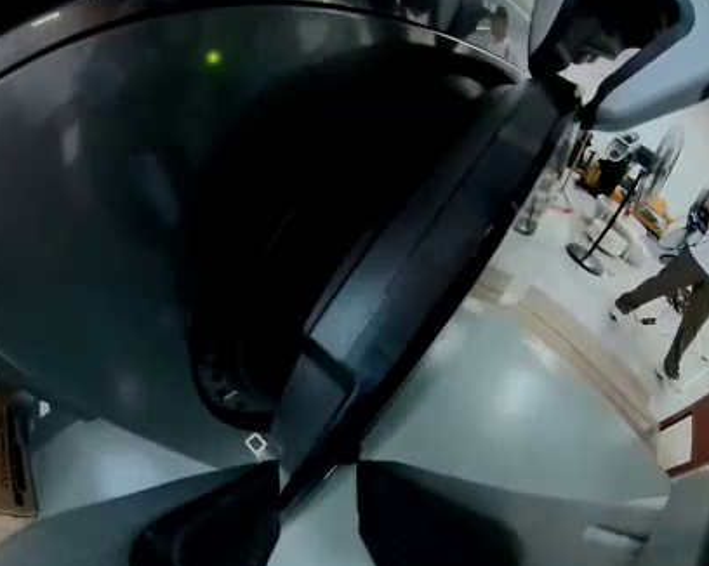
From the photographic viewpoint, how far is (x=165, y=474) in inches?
17.57

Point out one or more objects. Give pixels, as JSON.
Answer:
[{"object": "door", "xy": [428, 261]}]

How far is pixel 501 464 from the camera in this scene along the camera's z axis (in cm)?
58.4

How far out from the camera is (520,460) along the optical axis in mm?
595

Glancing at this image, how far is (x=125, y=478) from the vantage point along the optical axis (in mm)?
407

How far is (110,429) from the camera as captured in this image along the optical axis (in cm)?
48.9

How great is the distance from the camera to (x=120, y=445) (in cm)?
46.7

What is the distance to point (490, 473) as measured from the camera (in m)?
0.560

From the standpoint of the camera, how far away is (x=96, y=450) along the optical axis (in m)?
0.433
